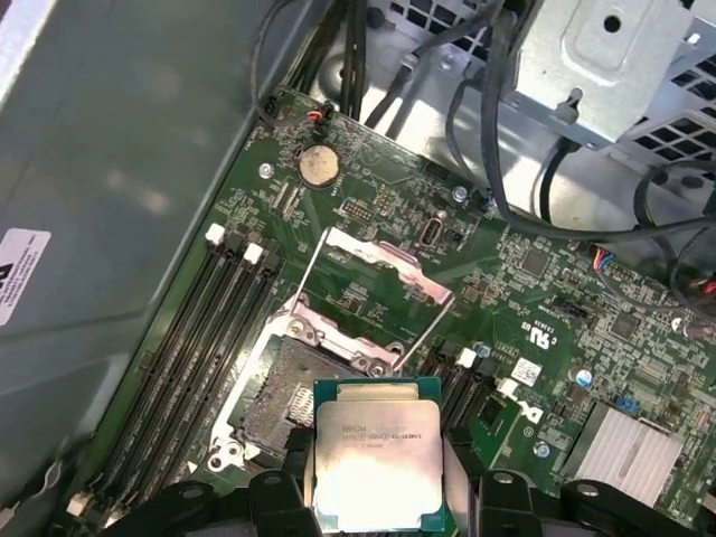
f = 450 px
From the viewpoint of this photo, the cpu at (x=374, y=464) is 0.15m away.
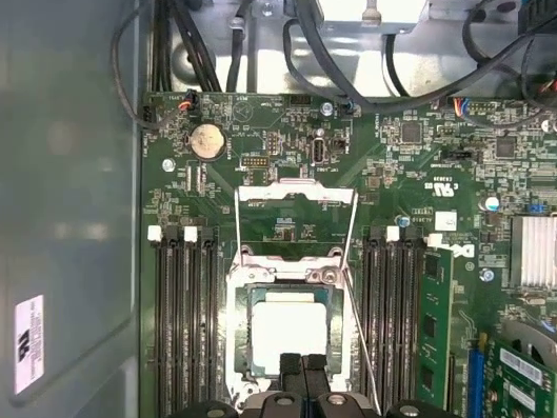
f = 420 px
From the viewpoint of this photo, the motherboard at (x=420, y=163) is 0.25m away.
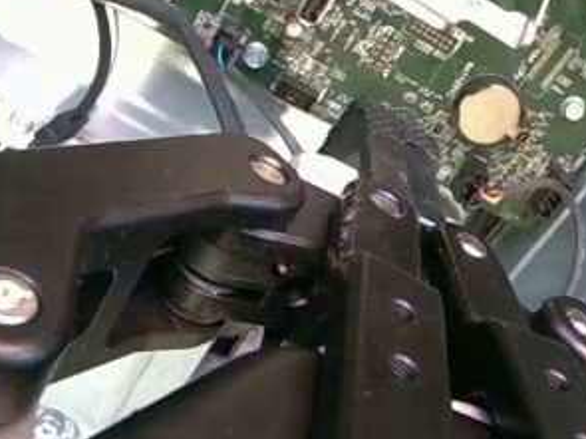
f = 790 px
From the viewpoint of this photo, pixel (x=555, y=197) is 0.25m away.
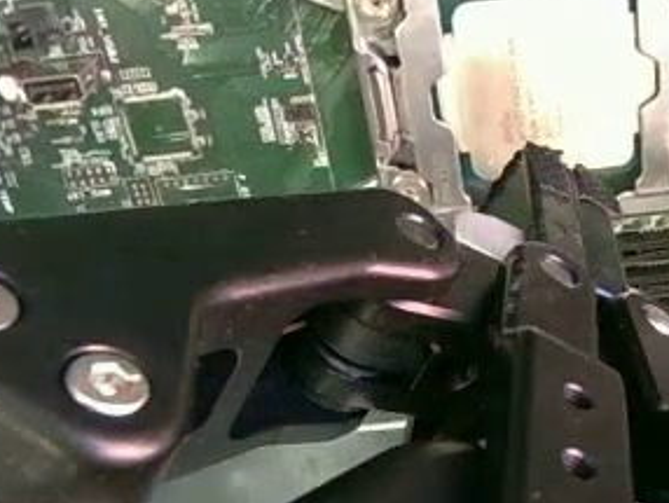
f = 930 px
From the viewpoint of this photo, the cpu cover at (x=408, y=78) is 0.21m away.
